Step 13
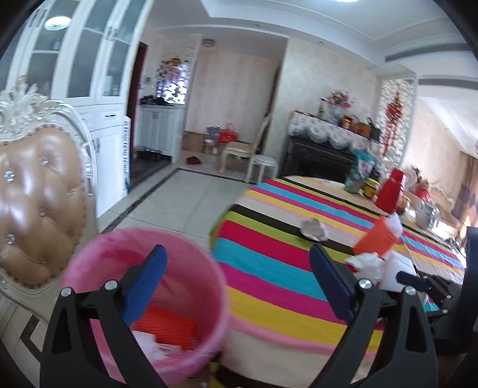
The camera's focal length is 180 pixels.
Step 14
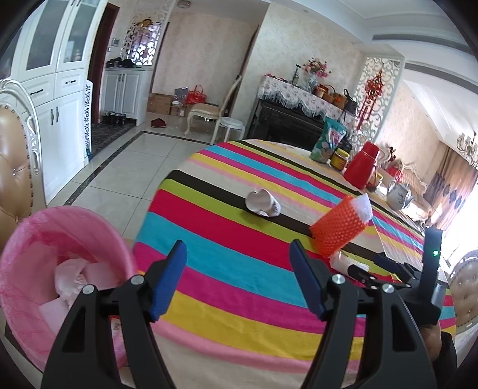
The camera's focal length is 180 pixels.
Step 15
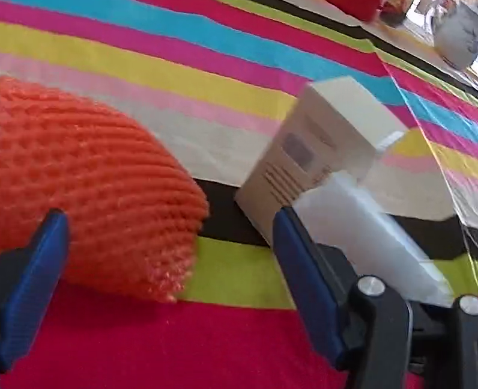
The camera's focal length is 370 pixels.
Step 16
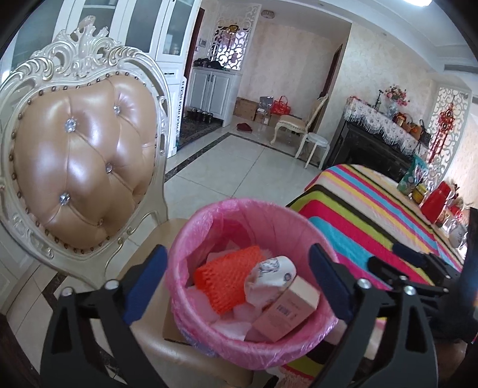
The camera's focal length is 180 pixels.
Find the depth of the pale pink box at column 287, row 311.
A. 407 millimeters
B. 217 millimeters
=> B. 217 millimeters
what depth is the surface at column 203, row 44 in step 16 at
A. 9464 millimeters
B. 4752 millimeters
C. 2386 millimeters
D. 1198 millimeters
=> C. 2386 millimeters
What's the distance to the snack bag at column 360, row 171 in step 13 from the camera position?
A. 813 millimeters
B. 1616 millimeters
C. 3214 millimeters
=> A. 813 millimeters
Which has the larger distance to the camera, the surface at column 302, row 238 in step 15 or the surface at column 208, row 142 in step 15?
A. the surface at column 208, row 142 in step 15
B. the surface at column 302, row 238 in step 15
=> A. the surface at column 208, row 142 in step 15
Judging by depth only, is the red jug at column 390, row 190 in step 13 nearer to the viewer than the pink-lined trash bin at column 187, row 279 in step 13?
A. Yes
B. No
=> B. No
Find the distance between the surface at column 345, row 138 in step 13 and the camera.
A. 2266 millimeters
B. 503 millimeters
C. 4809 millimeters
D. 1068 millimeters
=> A. 2266 millimeters
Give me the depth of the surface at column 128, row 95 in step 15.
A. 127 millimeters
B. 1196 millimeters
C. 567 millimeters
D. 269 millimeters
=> D. 269 millimeters
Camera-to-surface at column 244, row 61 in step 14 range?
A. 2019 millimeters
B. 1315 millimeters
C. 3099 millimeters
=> C. 3099 millimeters
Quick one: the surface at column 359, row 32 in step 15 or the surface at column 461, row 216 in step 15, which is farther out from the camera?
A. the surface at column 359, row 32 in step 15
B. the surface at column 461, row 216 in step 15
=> A. the surface at column 359, row 32 in step 15
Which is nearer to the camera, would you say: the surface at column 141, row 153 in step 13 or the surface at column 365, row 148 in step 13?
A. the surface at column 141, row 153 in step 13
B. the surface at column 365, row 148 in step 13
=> B. the surface at column 365, row 148 in step 13
